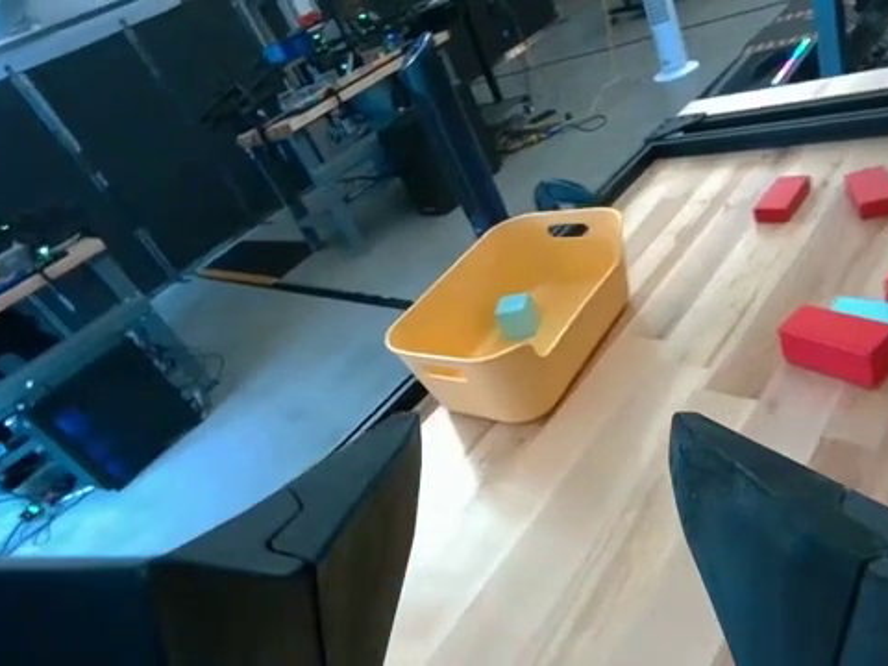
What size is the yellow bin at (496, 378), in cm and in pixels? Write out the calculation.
Real size ~ 21.7 cm
Edges: (438, 400), (620, 218)
Size in the image = sqrt((620 - 438)**2 + (400 - 218)**2) = 257 px
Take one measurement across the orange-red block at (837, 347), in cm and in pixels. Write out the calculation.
Real size ~ 3.8 cm
Edges: (829, 374), (848, 315)
Size in the image = sqrt((848 - 829)**2 + (374 - 315)**2) = 62 px
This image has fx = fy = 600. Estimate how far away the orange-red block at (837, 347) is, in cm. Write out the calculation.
Depth = focal length * real size / size in the image = 600 * 3.8 / 62 = 36.8 cm
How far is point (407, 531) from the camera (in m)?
0.095
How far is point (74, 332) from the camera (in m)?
2.516
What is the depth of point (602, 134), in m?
3.581
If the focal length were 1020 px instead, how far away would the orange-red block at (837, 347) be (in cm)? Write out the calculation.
Depth = focal length * real size / size in the image = 1020 * 3.8 / 62 = 62.5 cm
